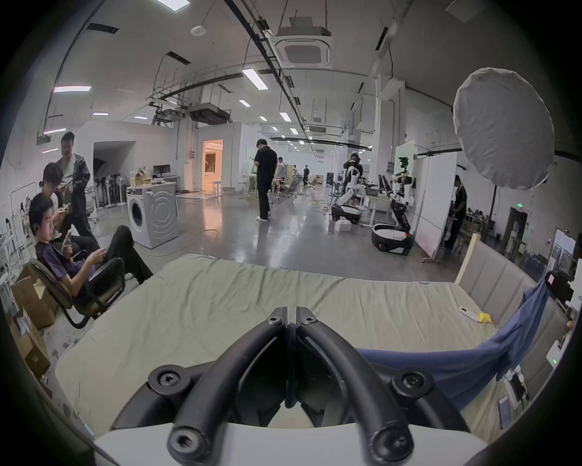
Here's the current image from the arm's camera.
What depth would a depth sensor at the camera report for point [436, 224]? (Unit: centimetres) Just the number.

221

dist point [426, 259] to point [188, 346]? (Unit: centimetres) Just the number.

307

Identify the one closer to the camera: point [188, 346] or point [178, 119].

point [188, 346]

distance from camera to point [242, 202]? (Unit: centimetres) Just the number.

513

